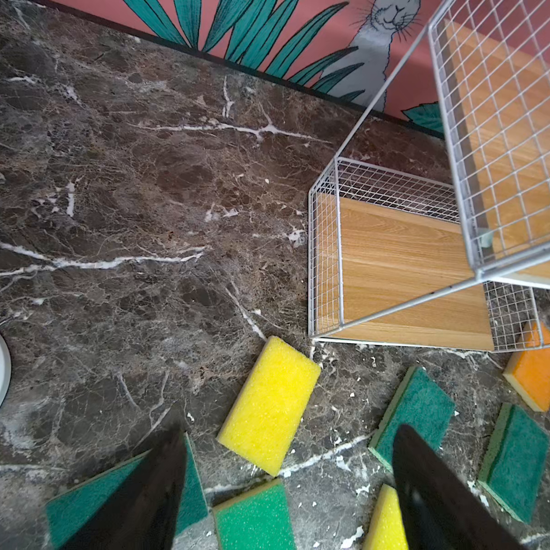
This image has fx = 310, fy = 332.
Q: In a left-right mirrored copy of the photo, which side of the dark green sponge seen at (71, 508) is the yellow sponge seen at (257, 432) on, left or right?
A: left
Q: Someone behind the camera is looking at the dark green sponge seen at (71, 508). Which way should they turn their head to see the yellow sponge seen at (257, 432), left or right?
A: right
